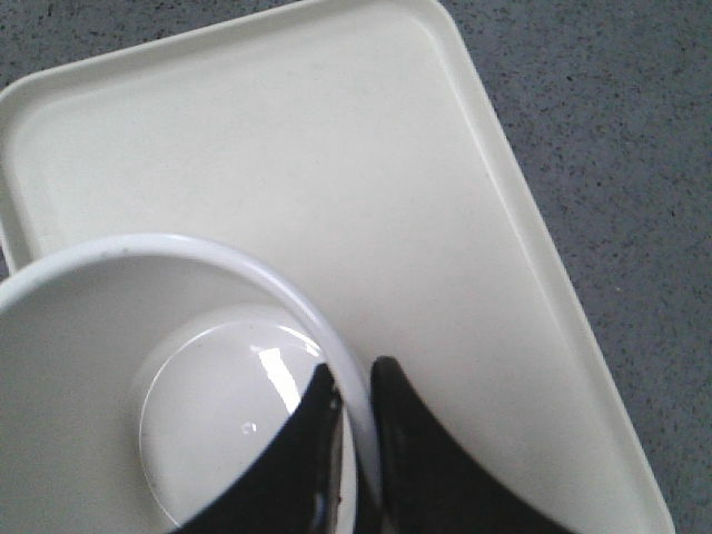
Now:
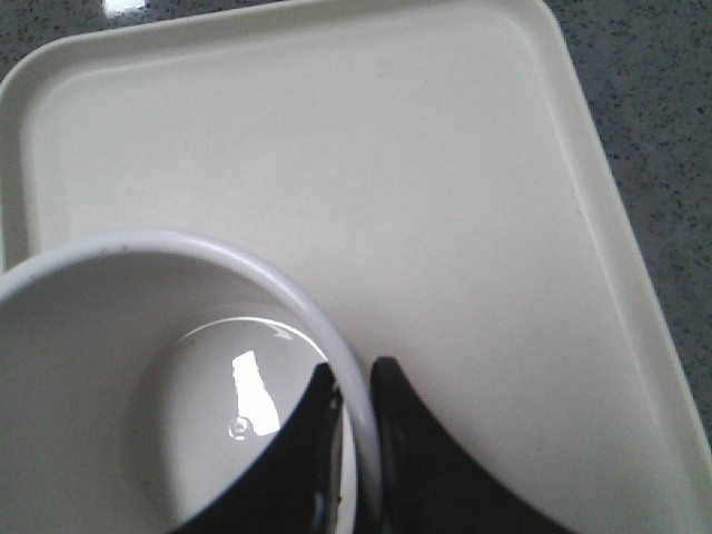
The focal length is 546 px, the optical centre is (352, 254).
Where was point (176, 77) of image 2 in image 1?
[135, 98]
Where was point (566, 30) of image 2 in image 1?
[460, 21]
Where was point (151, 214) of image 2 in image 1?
[139, 223]
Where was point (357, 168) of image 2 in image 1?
[308, 160]
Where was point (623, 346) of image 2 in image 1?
[530, 273]
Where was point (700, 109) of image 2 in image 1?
[569, 77]
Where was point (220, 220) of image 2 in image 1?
[200, 220]
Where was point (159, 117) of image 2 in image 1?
[128, 136]
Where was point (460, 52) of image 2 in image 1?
[377, 50]
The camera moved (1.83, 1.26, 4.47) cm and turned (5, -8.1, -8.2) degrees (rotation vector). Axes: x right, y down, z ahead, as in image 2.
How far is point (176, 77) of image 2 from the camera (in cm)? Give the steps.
Match in image 1: (135, 98)
Lens distortion: small
Corrected for the turn = (135, 98) rotated by (-5, 8.1, 8.2) degrees = (243, 132)
Disparity in x = 243 - 176 = 67 px
Pixels from centre = 243 - 352 = -109 px
Depth = (focal length * move right - pixels from centre * move ahead) / disparity = (546 * 1.83 - (-109) * 4.47) / 67 = (999.18 - (-487.23)) / 67 = 1486.41 / 67 = 22.2 cm
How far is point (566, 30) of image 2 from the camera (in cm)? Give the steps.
Match in image 1: (460, 21)
Lens distortion: small
Corrected for the turn = (460, 21) rotated by (-5, 8.1, 8.2) degrees = (568, 90)
Disparity in y = 90 - 30 = 60 px
Pixels from centre = 90 - 254 = -164 px
Depth = (focal length * move down - pixels from centre * move ahead) / disparity = (546 * 1.26 - (-164) * 4.47) / 60 = (687.96 - (-733.08)) / 60 = 1421.04 / 60 = 23.7 cm
